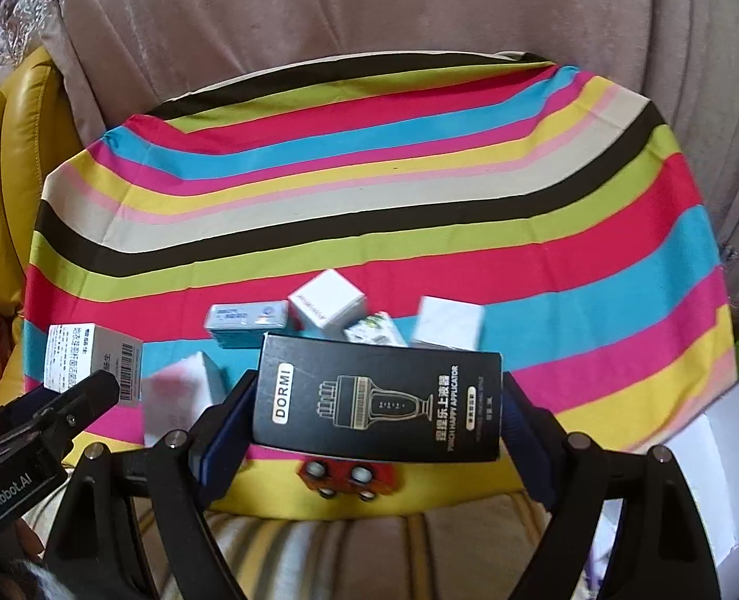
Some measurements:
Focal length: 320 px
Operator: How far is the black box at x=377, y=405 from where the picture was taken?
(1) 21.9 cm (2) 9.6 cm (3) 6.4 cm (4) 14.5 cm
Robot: 2
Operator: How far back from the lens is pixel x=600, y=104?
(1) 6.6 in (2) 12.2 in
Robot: 2
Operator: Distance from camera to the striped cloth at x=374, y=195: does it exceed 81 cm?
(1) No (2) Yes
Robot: 1
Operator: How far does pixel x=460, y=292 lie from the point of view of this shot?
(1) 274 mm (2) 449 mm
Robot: 1
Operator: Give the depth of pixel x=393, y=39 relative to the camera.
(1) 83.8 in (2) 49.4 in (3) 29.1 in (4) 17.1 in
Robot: 4
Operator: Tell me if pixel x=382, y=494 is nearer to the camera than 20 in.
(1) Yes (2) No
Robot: 1
